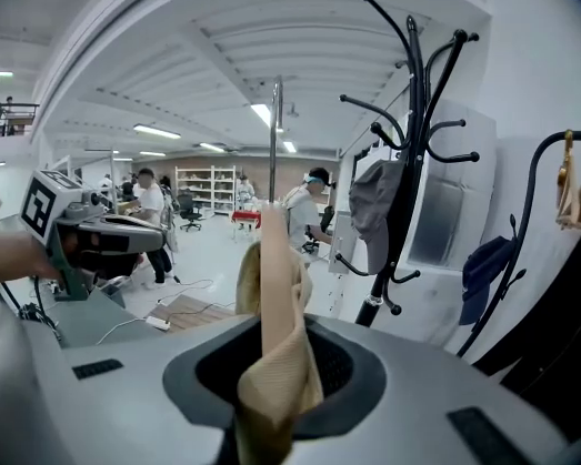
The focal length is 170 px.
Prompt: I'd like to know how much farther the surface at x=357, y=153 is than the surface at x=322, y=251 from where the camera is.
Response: 2.7 ft

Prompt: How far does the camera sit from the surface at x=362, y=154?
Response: 13.6 ft

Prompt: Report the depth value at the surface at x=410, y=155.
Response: 1.0 ft

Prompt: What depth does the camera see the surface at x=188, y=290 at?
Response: 6.6 ft

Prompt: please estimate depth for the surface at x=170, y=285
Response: 6.6 ft

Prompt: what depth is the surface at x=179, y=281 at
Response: 7.0 ft

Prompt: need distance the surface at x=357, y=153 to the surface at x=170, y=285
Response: 17.7 ft

